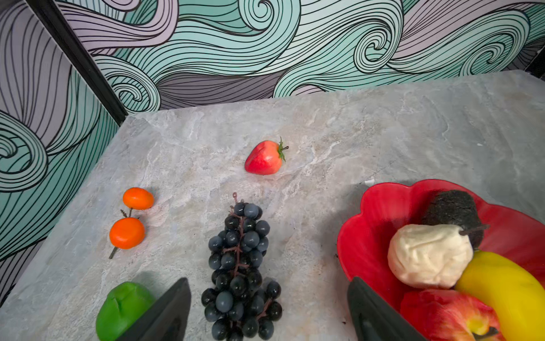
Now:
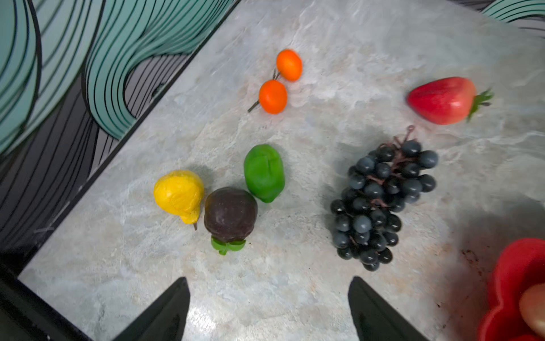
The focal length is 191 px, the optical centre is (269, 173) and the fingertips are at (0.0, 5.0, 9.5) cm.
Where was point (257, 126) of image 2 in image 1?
[123, 266]
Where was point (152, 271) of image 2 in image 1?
out of view
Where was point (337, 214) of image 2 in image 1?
[205, 305]
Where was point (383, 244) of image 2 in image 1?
[260, 304]
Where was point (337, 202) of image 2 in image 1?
[206, 293]
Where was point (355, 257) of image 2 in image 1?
[242, 338]
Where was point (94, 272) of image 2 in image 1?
out of view
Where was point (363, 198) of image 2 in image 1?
[222, 273]
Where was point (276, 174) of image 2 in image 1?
[131, 310]
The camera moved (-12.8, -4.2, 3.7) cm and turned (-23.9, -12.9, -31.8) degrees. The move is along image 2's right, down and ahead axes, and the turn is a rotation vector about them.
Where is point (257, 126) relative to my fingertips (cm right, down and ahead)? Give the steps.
In image 1: (123, 266)
Lens distortion: small
Without the rotation = (123, 266) rotated by (23.9, 12.9, 31.8) degrees = (181, 113)
Disparity in x = 181 − 257 = -76 px
Pixels from centre = 181 − 269 = -88 px
Depth = (focal length × move right − pixels from centre × move ahead) / disparity = (191 × (-12.8) − (-88) × 3.7) / (-76) = (-2444.8 − (-325.6)) / (-76) = -2119.2 / (-76) = 27.9 cm
Right of the camera ≈ -1.7 cm
Down from the camera ≈ -6.4 cm
Offset = (right, down, depth) − fingertips = (-1.7, -6.4, 27.9) − (0.0, 5.0, 9.5) = (-1.7, -11.4, 18.4) cm
Between the fingers? no
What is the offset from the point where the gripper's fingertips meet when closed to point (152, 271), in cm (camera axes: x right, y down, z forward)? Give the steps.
In image 1: out of view, so can't triangulate
Estimated depth ≈ 23.1 cm
Right of the camera ≈ -14.1 cm
Down from the camera ≈ 11.1 cm
Offset = (right, down, depth) − fingertips = (-14.1, 11.1, 23.1) − (0.0, 5.0, 9.5) = (-14.1, 6.1, 13.6) cm
Between the fingers? no
